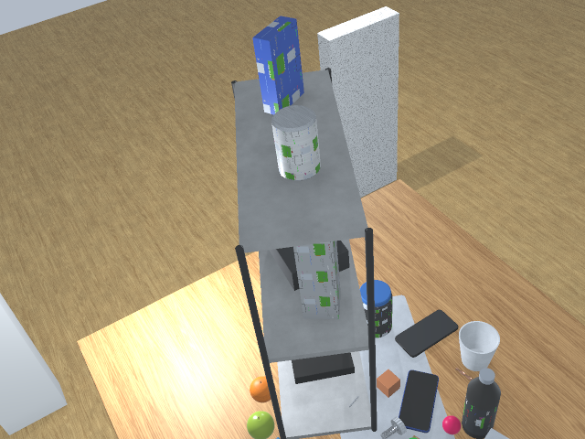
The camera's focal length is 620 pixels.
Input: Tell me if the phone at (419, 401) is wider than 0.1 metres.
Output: No.
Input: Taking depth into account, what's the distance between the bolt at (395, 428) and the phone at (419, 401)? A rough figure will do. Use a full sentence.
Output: A string stretched from the bolt at (395, 428) to the phone at (419, 401) would measure 0.1 metres.
